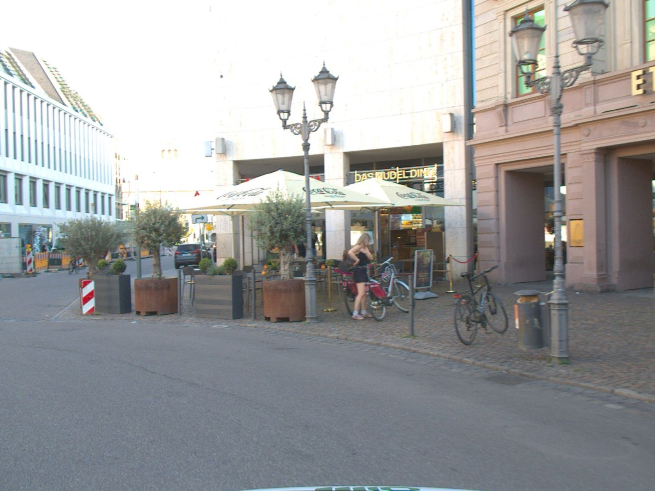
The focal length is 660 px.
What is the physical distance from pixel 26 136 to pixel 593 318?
49026 mm

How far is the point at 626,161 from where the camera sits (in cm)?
1607

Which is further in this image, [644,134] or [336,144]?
[336,144]

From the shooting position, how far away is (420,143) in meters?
21.4

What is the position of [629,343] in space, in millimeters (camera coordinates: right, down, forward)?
(4241, 1305, 9264)

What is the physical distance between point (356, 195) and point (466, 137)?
6.30m

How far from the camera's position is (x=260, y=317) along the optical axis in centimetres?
1324

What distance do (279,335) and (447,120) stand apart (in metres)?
11.5

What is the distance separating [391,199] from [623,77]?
19.7ft

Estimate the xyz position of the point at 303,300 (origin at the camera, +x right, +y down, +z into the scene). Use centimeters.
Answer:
(-46, 99, 1254)

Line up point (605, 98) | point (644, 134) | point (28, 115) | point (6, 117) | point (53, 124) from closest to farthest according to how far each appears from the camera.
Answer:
point (644, 134), point (605, 98), point (6, 117), point (28, 115), point (53, 124)

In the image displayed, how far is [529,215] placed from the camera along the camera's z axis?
19316mm

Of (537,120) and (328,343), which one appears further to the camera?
(537,120)

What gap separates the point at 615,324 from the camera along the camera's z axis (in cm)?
1048

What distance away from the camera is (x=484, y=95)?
63.2 feet

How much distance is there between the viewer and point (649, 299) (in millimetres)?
13607

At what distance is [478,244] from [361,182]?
394 cm

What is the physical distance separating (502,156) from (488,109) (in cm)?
149

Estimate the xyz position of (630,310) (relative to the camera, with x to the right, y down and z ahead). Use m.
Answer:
(5.63, 1.15, 12.25)

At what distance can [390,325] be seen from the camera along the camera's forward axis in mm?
11465

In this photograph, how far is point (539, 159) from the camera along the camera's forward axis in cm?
1770

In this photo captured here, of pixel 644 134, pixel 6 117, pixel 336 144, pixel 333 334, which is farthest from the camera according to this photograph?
pixel 6 117
